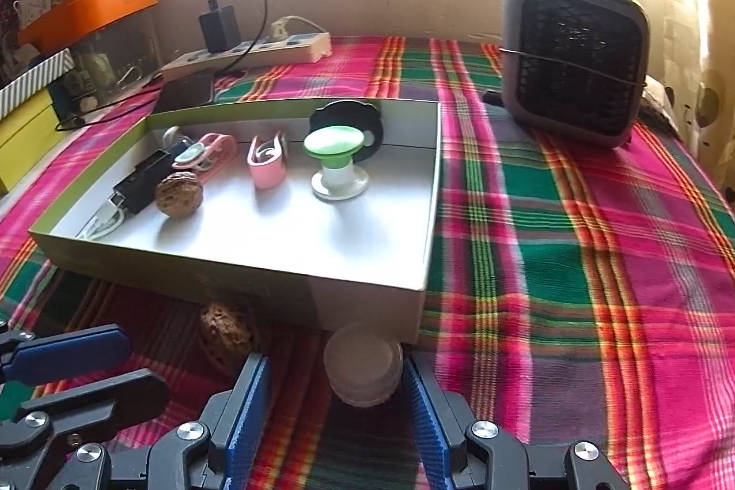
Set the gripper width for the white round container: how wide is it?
2.8 centimetres
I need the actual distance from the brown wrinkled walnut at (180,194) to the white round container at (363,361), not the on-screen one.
14.6 centimetres
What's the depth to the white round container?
11.4 centimetres
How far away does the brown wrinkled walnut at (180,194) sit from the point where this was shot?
19.0 centimetres
